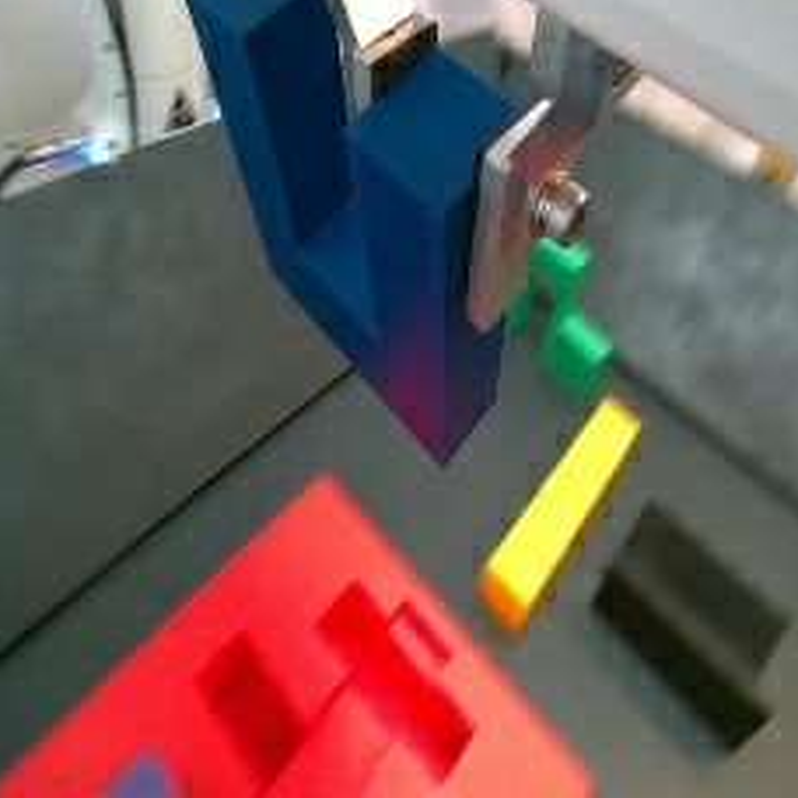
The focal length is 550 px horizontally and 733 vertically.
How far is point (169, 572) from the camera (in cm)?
41.0
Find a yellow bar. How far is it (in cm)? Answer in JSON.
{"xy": [530, 558], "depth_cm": 41.6}
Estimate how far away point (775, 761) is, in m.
0.39
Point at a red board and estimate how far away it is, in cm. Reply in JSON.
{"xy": [316, 663], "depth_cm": 33.3}
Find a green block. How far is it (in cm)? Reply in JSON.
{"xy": [575, 351], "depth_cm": 56.4}
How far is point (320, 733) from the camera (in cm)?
32.1
